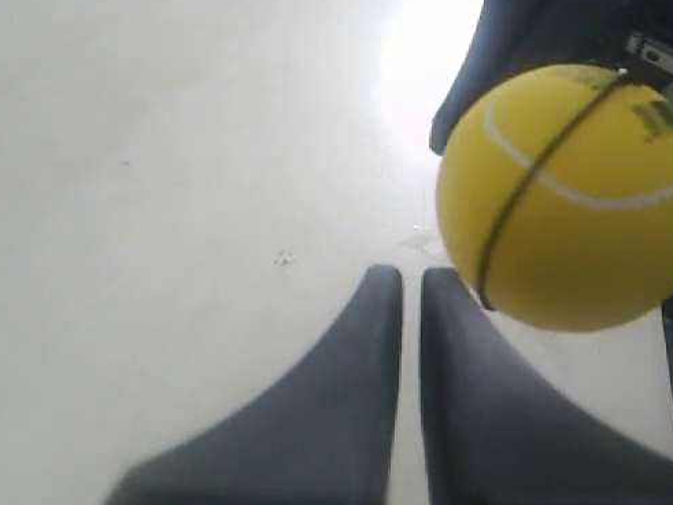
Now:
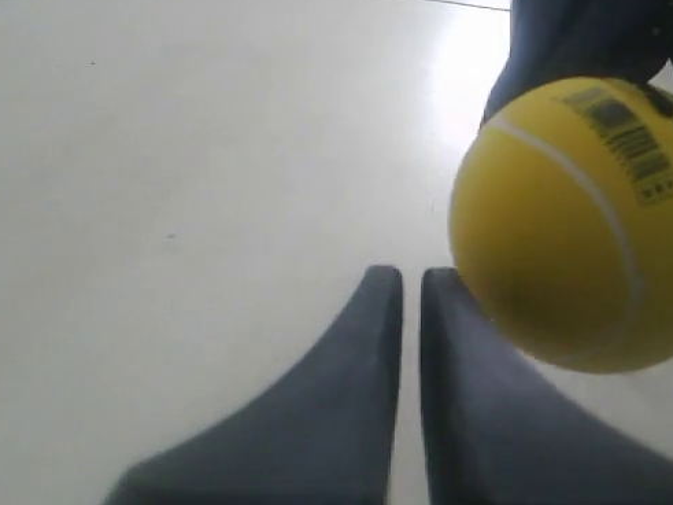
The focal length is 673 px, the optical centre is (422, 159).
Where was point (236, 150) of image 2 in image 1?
[190, 90]
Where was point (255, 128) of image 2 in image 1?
[211, 71]
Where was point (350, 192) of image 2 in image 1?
[300, 146]
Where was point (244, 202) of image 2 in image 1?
[193, 143]
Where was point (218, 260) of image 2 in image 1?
[162, 197]
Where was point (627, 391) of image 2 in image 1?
[538, 358]
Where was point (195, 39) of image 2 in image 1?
out of view
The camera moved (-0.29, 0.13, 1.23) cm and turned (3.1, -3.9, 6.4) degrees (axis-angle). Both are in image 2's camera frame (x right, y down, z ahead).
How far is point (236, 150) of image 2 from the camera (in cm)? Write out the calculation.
In image 1: (190, 90)
Lens distortion: small
Without the rotation = (190, 90) rotated by (-3.1, 3.9, -6.4) degrees = (237, 151)
Parallax in x = 237 - 236 = 1 px, too small to triangulate
Estimated depth ≈ 49.8 cm
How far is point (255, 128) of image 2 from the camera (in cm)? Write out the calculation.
In image 1: (211, 71)
Lens distortion: small
Without the rotation = (211, 71) rotated by (-3.1, 3.9, -6.4) degrees = (255, 130)
Parallax in y = 130 - 128 = 2 px, too small to triangulate
Estimated depth ≈ 52.7 cm
